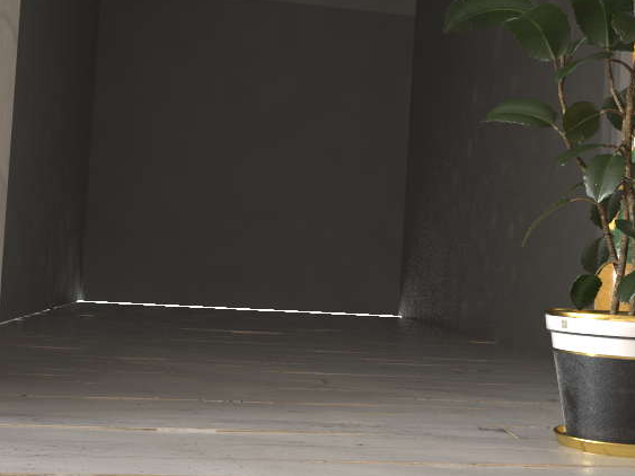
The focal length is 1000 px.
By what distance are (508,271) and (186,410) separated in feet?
11.0

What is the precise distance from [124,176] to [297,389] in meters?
5.74

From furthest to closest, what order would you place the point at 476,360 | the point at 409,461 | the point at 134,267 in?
the point at 134,267
the point at 476,360
the point at 409,461

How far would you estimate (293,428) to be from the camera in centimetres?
221

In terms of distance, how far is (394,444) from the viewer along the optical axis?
6.76ft

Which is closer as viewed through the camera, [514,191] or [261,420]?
[261,420]

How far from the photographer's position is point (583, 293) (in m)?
2.29

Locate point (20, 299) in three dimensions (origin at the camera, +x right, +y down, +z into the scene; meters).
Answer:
(-1.62, 0.34, 5.66)

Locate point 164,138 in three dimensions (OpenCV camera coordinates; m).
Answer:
(-1.26, -0.83, 8.44)

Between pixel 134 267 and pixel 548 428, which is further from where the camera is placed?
pixel 134 267

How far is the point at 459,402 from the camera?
9.26 ft

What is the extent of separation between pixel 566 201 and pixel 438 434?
603 millimetres

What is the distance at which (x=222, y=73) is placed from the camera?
8501mm

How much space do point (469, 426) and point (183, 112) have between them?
6472 millimetres

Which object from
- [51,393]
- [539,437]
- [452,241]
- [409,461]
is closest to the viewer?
[409,461]

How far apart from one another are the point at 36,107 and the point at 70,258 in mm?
2031

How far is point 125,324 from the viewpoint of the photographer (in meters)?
5.54

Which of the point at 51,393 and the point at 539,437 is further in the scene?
the point at 51,393

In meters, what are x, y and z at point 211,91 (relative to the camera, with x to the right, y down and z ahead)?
(-0.88, -1.22, 8.49)

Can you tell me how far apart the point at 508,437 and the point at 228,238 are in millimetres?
6359

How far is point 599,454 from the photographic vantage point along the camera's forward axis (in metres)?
2.04

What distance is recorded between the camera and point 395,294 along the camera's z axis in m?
8.62

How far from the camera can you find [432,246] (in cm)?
743
